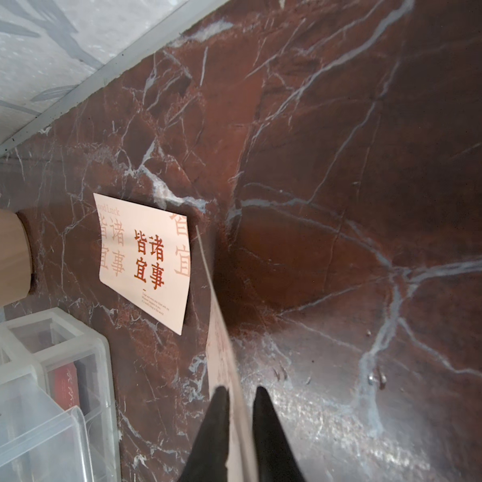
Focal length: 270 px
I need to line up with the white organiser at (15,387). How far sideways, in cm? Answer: 21.8cm left.
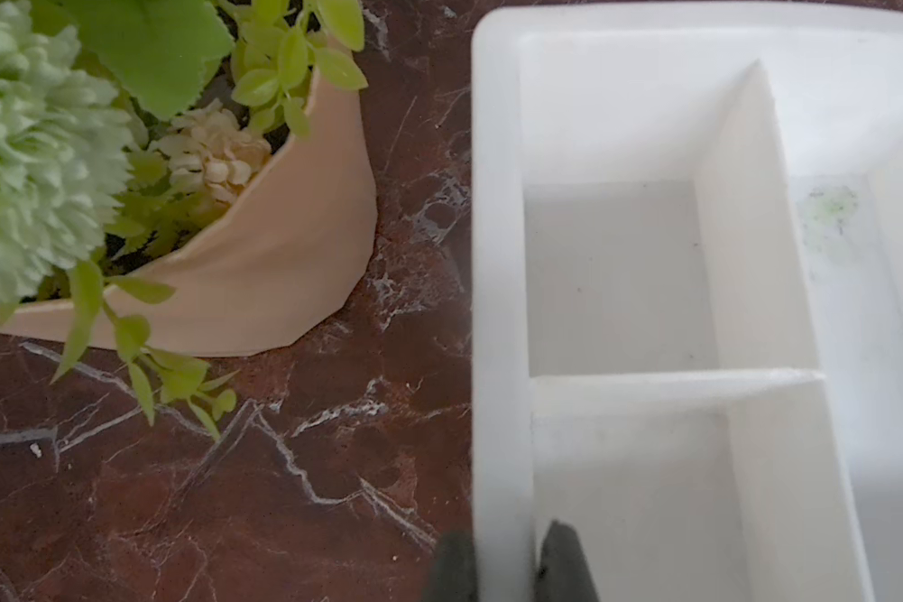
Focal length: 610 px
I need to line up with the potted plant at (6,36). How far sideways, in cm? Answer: 9.2cm left.
